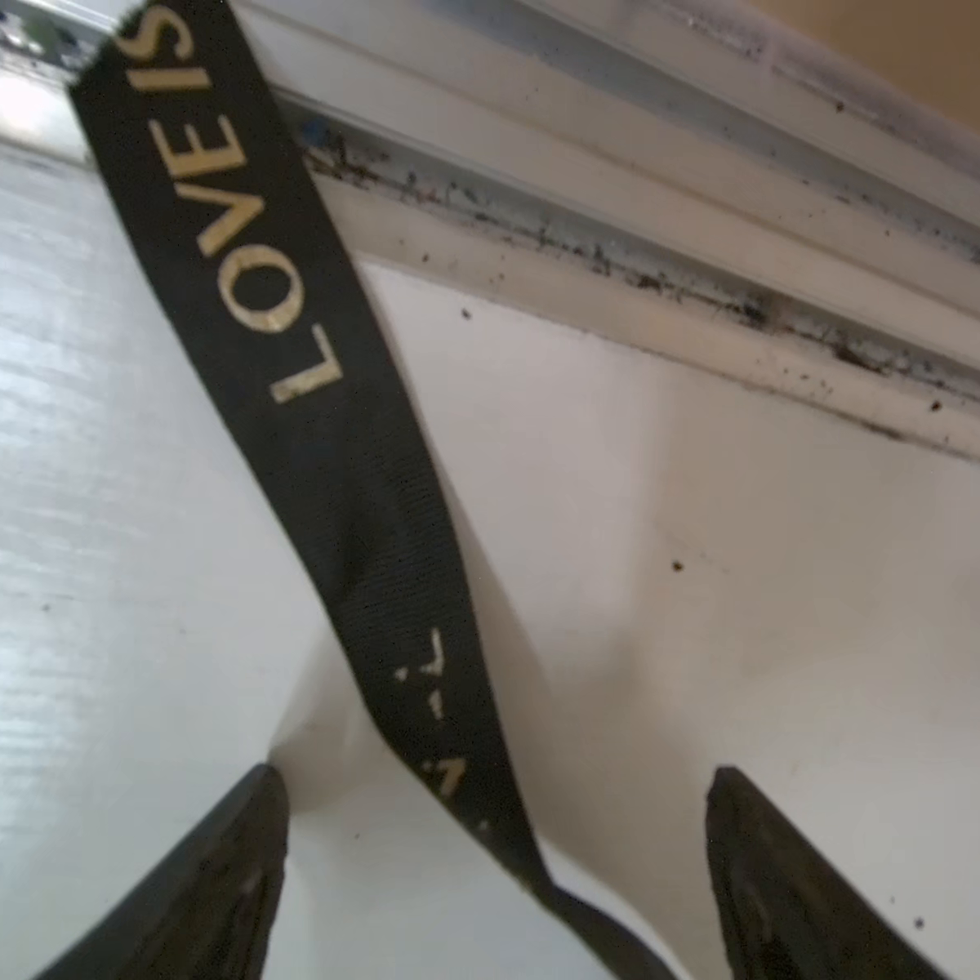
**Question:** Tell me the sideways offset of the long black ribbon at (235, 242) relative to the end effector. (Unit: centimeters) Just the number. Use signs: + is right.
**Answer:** -3.6

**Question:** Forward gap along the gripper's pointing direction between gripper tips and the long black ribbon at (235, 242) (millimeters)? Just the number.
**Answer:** 22

